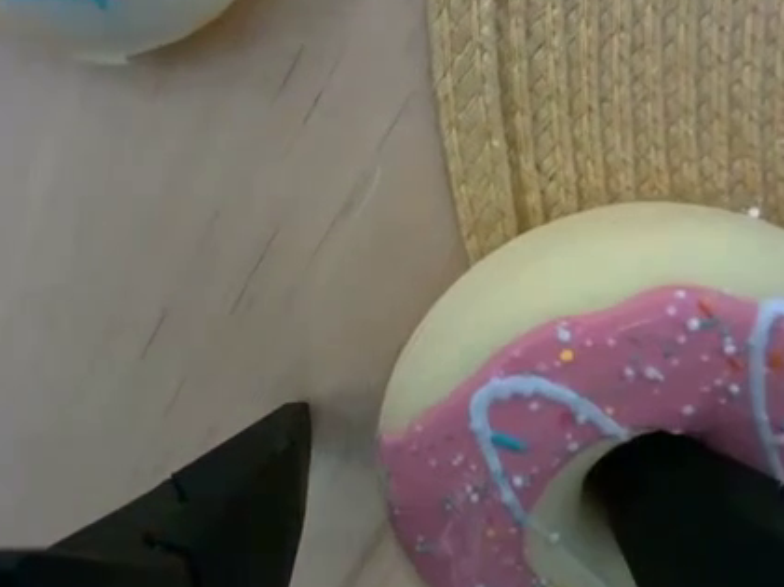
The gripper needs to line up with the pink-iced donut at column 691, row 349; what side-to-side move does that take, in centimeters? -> Best guess: 2.6 centimeters right.
